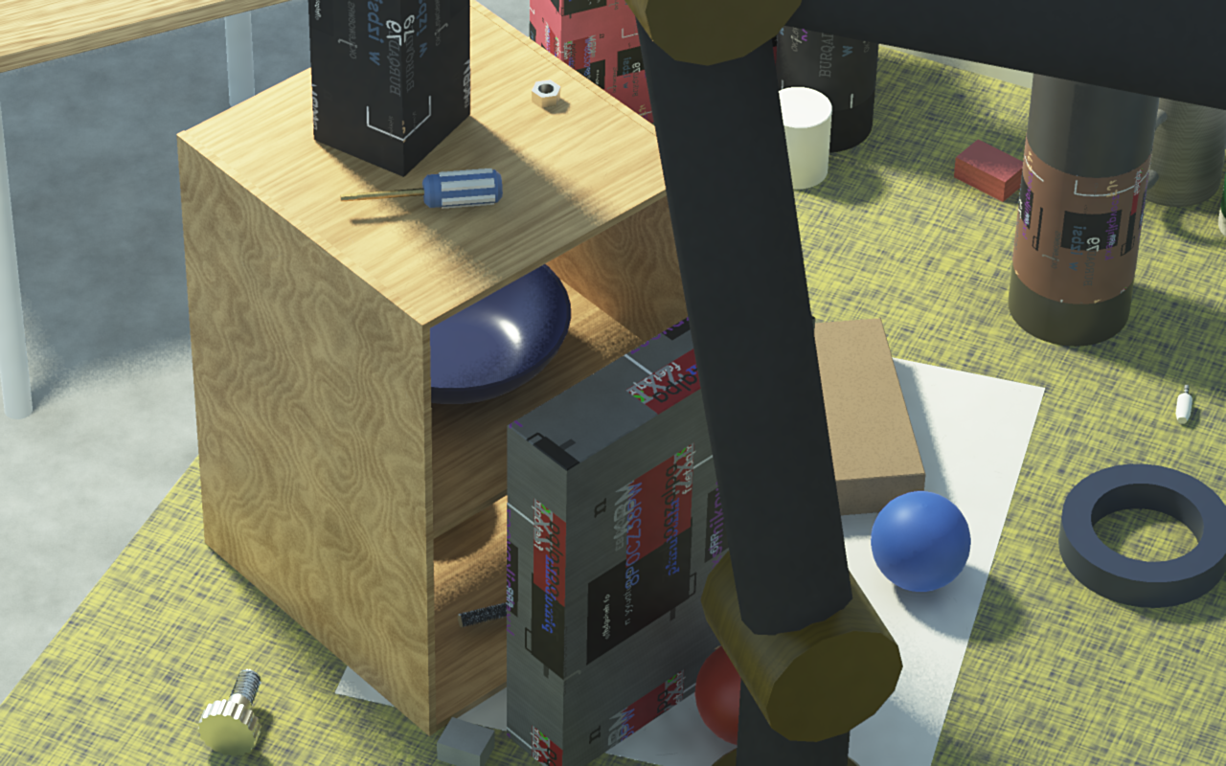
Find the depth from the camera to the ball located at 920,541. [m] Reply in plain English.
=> I'd say 2.64 m.
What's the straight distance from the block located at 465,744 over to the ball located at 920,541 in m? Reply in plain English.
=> About 0.33 m, straight-line.
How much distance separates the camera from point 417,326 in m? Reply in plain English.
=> Looks like 2.35 m.
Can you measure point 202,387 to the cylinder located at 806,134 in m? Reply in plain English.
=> Looks like 0.58 m.
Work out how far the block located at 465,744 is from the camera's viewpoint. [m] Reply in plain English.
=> Looks like 2.55 m.
